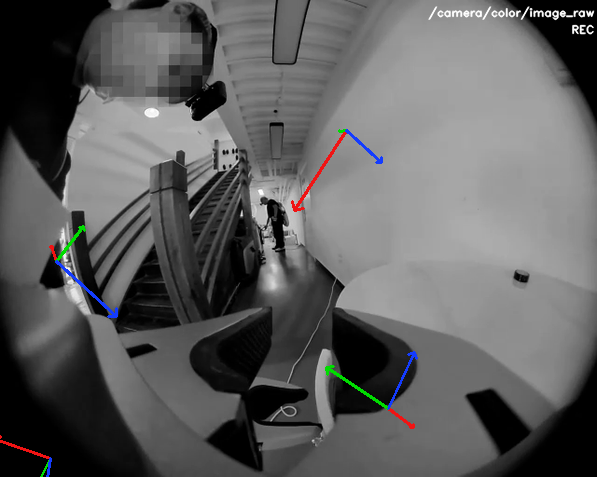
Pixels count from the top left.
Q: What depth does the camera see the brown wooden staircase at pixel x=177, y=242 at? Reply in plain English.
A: About 0.56 meters.
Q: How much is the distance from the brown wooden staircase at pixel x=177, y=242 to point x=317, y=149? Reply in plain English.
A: Just about 2.13 meters.
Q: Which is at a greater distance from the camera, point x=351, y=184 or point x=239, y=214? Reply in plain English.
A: Point x=239, y=214, by depth.
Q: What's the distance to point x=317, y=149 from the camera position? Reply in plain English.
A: Point x=317, y=149 sits about 1.92 meters away.
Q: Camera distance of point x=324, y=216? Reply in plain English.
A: The camera is 2.09 meters from point x=324, y=216.
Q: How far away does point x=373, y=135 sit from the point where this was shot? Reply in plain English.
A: 0.76 meters or so.
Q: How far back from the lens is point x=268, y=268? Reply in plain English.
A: Close to 2.87 meters.
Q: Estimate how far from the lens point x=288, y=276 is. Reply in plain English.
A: That's 2.30 meters.
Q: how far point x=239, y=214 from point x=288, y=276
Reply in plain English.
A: I'd say 1.39 meters.
